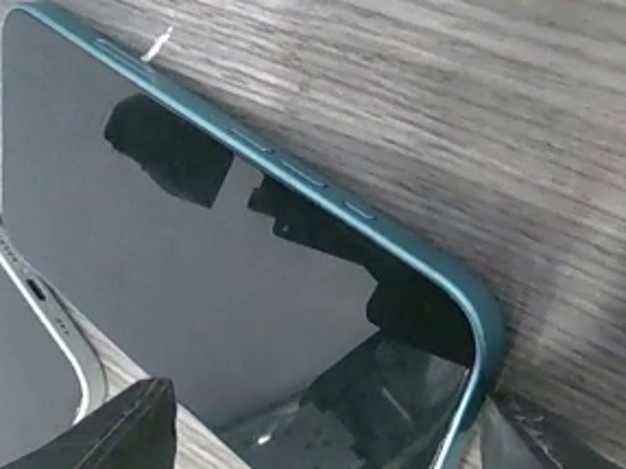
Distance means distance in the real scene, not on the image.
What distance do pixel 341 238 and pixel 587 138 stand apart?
0.155 ft

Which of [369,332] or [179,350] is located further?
[179,350]

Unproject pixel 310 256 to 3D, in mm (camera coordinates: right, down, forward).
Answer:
(0, 4, 159)

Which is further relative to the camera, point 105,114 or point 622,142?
point 105,114

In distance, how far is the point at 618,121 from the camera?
120 mm

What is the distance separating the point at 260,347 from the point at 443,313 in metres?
0.05

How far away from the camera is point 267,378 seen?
0.582 ft

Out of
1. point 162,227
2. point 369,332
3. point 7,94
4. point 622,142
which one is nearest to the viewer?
point 622,142

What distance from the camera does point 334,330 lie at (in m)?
0.16

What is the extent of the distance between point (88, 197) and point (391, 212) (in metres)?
0.09

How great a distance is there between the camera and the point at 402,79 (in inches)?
5.63

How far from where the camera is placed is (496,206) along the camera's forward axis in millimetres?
137

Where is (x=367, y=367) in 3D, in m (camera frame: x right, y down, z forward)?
(0.010, 0.024, 0.155)

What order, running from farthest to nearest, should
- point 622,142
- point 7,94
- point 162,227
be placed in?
1. point 7,94
2. point 162,227
3. point 622,142

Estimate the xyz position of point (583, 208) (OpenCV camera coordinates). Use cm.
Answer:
(4.0, -0.4, 12.7)

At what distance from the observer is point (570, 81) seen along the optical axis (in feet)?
0.40

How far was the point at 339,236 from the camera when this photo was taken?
0.499 ft

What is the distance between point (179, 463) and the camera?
8.97 inches

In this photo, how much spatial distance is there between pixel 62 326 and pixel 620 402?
0.17 m

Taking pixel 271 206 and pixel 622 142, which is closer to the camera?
pixel 622 142

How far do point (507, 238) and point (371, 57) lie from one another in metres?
0.04

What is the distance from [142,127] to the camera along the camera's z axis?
18.5cm

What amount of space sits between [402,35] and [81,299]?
0.403ft
